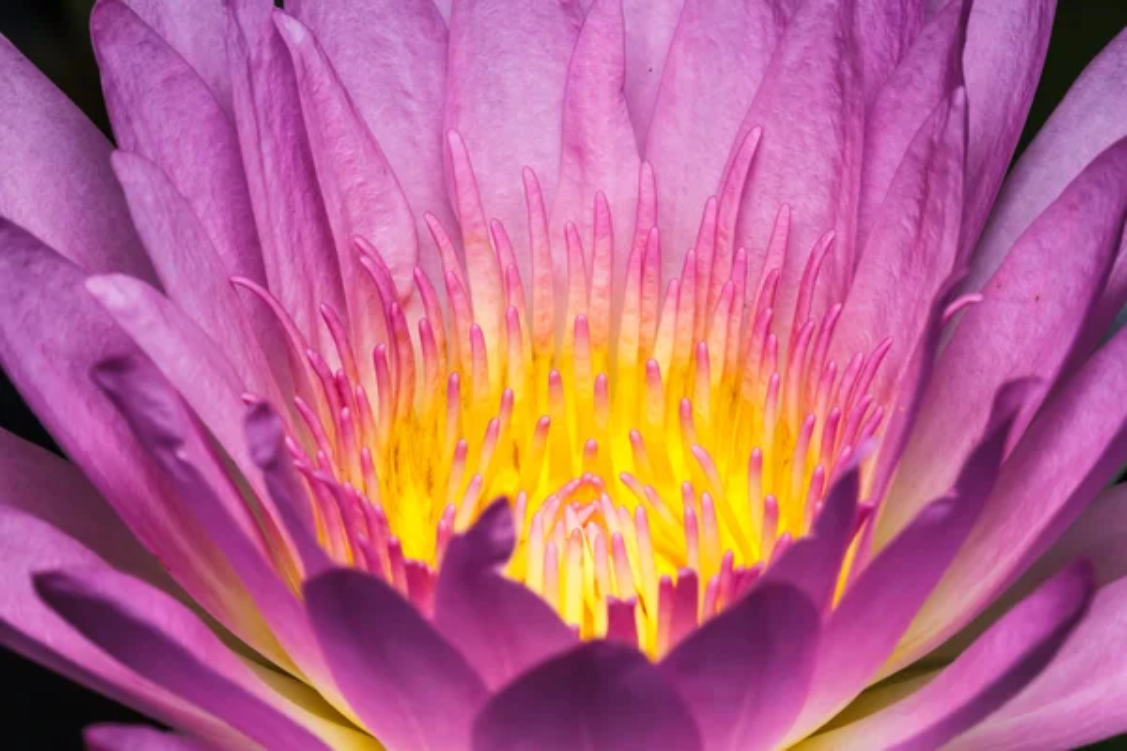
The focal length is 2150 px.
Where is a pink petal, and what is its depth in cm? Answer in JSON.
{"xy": [350, 173], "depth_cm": 16.4}
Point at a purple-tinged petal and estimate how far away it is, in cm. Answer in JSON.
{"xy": [904, 577], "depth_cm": 13.0}
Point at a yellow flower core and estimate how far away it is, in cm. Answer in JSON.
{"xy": [592, 419], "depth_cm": 18.1}
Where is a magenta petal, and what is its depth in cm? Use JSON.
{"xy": [494, 603], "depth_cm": 12.3}
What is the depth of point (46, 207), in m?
0.156
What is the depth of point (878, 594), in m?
0.130
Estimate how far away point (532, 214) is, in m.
0.171
